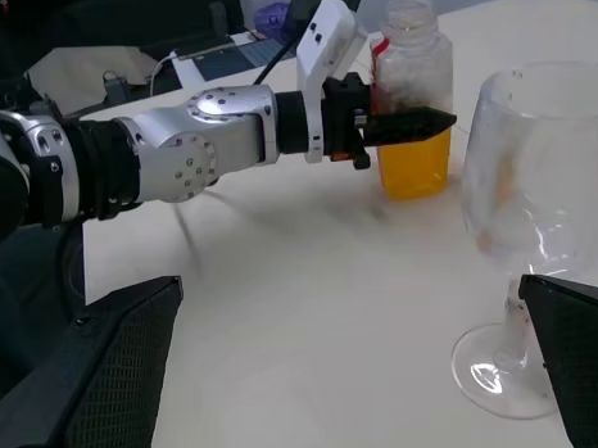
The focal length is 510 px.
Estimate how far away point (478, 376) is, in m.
0.30
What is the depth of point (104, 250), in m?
0.44
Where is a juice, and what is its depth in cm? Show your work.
Location: (416, 163)
Opposite edges: (380, 177), (448, 159)
Apparent size = √((448 - 380)² + (177 - 159)²) = 70 px
Actual size ≈ 5.8 cm
Depth = focal length · actual size / apparent size = 510 · 5.8 / 70 = 42.3 cm
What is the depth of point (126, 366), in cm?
7.3
